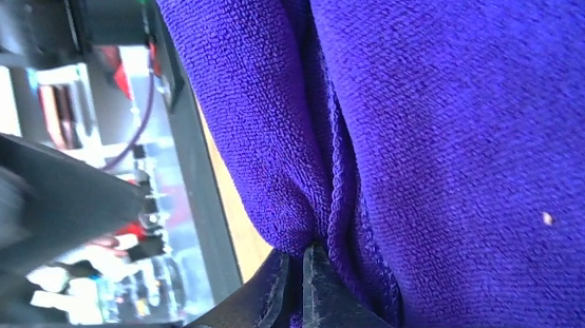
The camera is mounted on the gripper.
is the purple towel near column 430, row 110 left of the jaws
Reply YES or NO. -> NO.
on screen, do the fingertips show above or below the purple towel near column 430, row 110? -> Below.
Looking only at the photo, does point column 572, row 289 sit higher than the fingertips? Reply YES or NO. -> NO.
